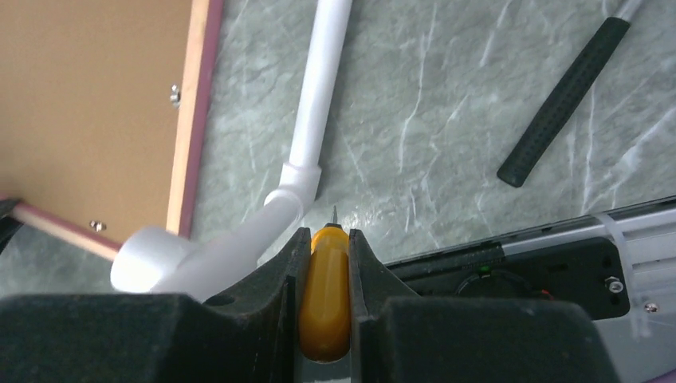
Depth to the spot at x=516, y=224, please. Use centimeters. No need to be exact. Roughly 29 cm.
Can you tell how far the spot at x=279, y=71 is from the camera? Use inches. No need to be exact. Roughly 12 in from the viewpoint.
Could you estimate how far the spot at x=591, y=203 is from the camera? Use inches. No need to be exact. Close to 11 in.
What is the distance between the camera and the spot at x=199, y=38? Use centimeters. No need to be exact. It's roughly 30 cm from the lens.
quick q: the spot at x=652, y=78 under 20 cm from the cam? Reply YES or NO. NO
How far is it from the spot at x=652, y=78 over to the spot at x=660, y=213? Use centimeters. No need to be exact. I'd say 10 cm.
